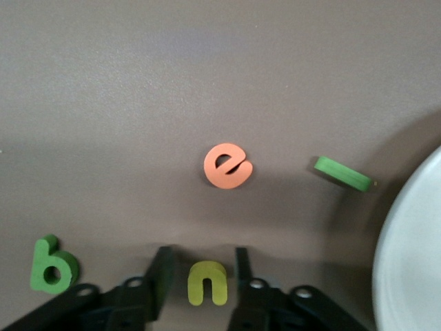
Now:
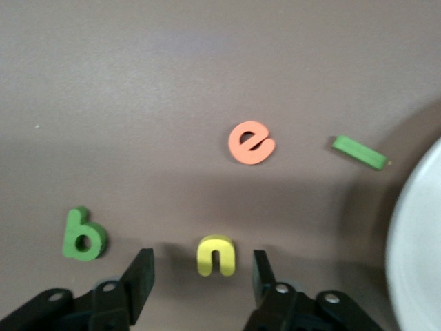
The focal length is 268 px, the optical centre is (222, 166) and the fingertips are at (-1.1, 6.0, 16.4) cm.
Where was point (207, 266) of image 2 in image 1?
[198, 295]
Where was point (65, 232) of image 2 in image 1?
[32, 264]
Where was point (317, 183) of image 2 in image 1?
[299, 204]
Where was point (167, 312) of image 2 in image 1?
out of view
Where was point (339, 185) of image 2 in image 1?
[322, 206]
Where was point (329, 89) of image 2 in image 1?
[310, 107]
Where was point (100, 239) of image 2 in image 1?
[71, 270]
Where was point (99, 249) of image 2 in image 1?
[70, 280]
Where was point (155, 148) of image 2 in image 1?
[128, 172]
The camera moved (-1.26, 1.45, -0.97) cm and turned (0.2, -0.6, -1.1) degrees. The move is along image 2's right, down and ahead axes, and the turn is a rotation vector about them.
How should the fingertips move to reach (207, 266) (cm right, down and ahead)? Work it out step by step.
Same point in image 1: (198, 295)
Lens distortion: small
Corrected for the turn = (198, 295) rotated by (-0.2, 0.6, 1.1) degrees = (198, 296)
Disparity in y = 296 − 266 = 30 px
Pixels from centre = 296 − 166 = 130 px
Depth = (focal length × move down − pixels from centre × move ahead) / disparity = (268 × 1.45 − 130 × (-0.97)) / 30 = (388.6 − (-126.1)) / 30 = 514.7 / 30 = 17.2 cm
Right of the camera = (x − centre x) × depth / focal length = (207 − 222) × 17.2 / 268 = -1.0 cm
Down from the camera = (y − centre y) × depth / focal length = (266 − 166) × 17.2 / 268 = 6.4 cm
Offset = (right, down, depth) − fingertips = (-1.0, 6.4, 17.2) − (-1.1, 6.0, 16.4) = (0.1, 0.4, 0.8) cm
If I closed now, would that point be between the fingertips? maybe
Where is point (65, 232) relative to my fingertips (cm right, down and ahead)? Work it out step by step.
Same point in image 1: (32, 264)
Lens distortion: small
Corrected for the turn = (32, 264) rotated by (-0.2, 0.6, 1.1) degrees = (34, 261)
Disparity in x = 34 − 65 = -31 px
Pixels from centre = 34 − 222 = -188 px
Depth = (focal length × move right − pixels from centre × move ahead) / disparity = (268 × (-1.26) − (-188) × (-0.97)) / (-31) = (-337.68 − 182.36) / (-31) = -520.04 / (-31) = 16.8 cm
Right of the camera ≈ -10.0 cm
Down from the camera ≈ 4.2 cm
Offset = (right, down, depth) − fingertips = (-10.0, 4.2, 16.8) − (-1.1, 6.0, 16.4) = (-8.9, -1.8, 0.4) cm
If I closed now, would that point be between the fingertips? no
